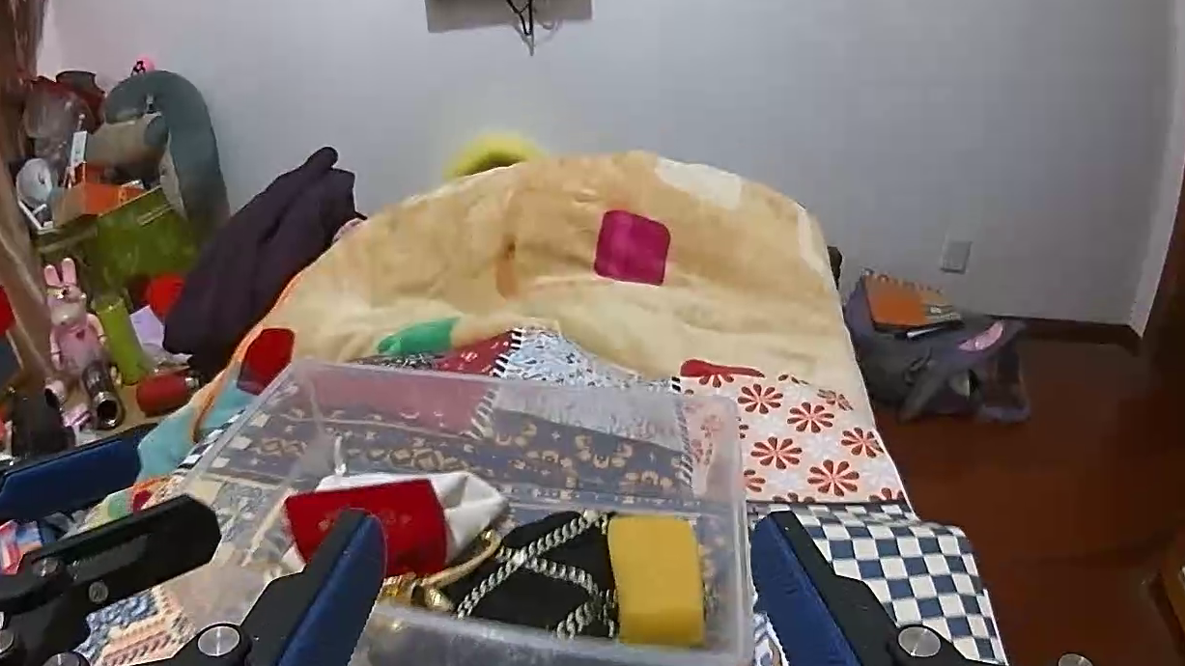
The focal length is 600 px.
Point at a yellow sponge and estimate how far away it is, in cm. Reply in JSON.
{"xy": [654, 552], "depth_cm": 23.6}
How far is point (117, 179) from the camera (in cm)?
140.0
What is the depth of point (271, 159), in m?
1.555
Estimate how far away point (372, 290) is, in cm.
74.0
